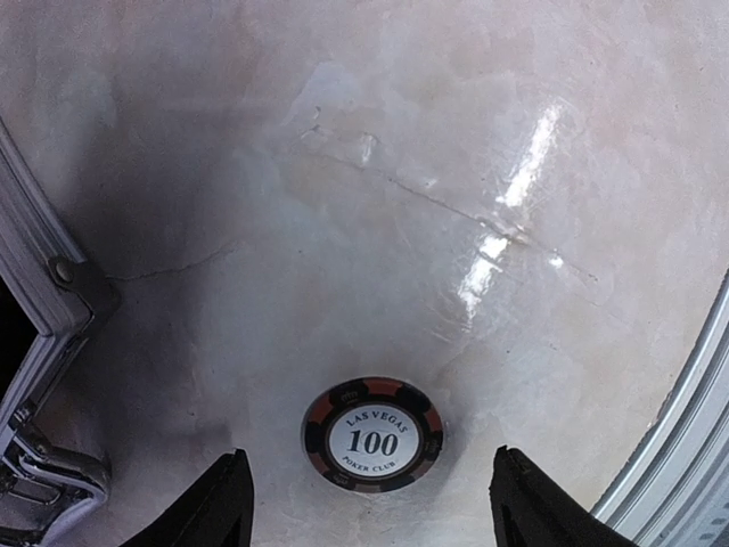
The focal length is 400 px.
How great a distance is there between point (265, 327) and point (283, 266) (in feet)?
0.057

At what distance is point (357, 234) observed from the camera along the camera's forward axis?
0.101 meters

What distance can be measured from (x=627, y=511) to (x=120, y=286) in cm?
20.7

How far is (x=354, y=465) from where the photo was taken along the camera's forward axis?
0.372ft

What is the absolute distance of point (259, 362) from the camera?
0.349 ft

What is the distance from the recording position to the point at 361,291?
0.339 ft

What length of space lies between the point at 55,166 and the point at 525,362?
0.500 feet

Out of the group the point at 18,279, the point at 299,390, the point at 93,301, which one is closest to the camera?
the point at 18,279

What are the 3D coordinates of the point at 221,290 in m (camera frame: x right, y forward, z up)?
(-0.038, 0.102, -0.004)

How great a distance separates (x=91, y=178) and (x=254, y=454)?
0.095 m

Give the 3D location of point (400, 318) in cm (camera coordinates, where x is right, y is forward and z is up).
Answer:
(0.9, 10.5, -1.2)

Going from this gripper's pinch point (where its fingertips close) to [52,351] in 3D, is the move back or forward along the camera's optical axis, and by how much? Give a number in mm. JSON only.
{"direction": "back", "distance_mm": 22}

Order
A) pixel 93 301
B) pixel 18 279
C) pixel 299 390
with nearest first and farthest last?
1. pixel 18 279
2. pixel 93 301
3. pixel 299 390

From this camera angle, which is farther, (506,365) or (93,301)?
(506,365)

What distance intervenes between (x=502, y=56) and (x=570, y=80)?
0.069 feet

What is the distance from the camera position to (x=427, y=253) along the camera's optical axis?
102mm

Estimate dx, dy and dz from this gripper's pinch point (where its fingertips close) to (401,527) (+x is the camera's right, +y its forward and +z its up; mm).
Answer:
(11, 26, -36)

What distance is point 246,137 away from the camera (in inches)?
3.74

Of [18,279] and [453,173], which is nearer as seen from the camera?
[18,279]

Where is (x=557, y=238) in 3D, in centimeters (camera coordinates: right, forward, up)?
(5.3, 10.2, 1.0)

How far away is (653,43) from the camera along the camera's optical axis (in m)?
0.091

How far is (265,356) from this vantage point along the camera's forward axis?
106 mm

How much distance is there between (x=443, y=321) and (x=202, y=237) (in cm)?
6.8

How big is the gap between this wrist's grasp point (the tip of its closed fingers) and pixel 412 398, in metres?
0.025

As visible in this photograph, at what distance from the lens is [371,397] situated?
0.356 feet

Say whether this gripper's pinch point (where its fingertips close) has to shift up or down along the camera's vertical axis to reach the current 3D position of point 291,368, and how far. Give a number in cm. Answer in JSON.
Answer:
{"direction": "up", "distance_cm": 2.5}
